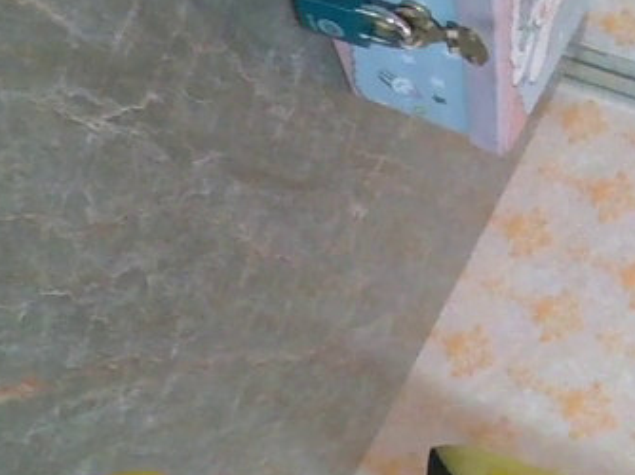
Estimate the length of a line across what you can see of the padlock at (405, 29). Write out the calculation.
Physical size: about 7.0 cm
Endpoints: (291, 1), (485, 49)
Apparent size = sqrt((485 - 291)^2 + (49 - 1)^2) = 200 px
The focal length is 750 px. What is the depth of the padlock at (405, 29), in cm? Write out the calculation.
Depth = focal length * physical size / apparent size = 750 * 7.0 / 200 = 26.2 cm
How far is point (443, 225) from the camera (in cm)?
59.9
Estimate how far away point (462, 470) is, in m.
0.085
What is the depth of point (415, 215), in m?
0.518
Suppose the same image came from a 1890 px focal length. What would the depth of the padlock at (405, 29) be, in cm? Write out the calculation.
Depth = focal length * physical size / apparent size = 1890 * 7.0 / 200 = 66.2 cm
